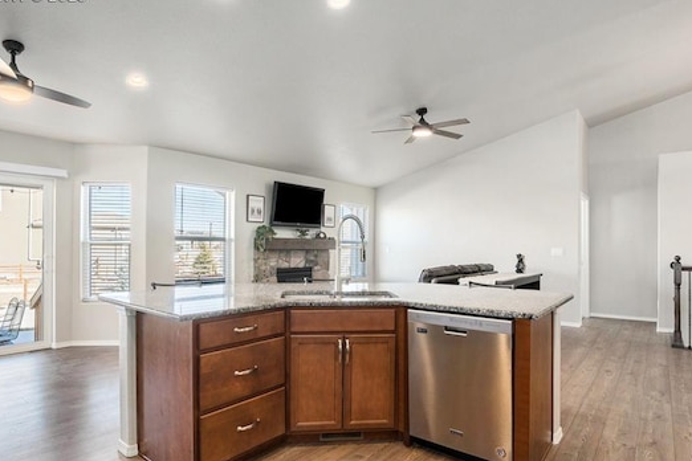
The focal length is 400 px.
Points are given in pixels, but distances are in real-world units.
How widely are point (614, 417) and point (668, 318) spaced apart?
163 inches

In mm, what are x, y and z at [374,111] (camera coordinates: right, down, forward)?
(363, -1502, 5127)

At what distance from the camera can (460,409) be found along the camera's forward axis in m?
2.20

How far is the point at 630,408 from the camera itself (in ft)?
10.1

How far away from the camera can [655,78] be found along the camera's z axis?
18.4 feet

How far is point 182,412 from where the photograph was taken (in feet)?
6.62

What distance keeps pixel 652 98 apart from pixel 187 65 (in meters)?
6.92

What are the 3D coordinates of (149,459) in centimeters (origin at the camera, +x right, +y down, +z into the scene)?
(-112, 131, 227)

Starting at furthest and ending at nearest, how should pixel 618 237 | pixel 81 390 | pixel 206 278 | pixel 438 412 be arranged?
pixel 618 237, pixel 206 278, pixel 81 390, pixel 438 412

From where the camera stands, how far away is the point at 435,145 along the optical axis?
6971mm

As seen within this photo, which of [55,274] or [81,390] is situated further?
[55,274]

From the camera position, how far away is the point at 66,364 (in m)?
4.19

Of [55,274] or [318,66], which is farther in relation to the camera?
[55,274]

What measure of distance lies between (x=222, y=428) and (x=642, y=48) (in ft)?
18.8

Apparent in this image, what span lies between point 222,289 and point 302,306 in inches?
35.7

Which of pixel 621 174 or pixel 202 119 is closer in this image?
pixel 202 119

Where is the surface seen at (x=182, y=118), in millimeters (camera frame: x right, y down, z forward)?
(-1865, -1273, 4618)

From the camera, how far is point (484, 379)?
210 cm

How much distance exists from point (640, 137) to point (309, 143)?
18.6 ft

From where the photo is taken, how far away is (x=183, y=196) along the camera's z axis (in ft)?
18.6

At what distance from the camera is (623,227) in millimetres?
6923

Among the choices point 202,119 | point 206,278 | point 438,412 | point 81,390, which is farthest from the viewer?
point 206,278

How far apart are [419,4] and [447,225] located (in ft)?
16.6
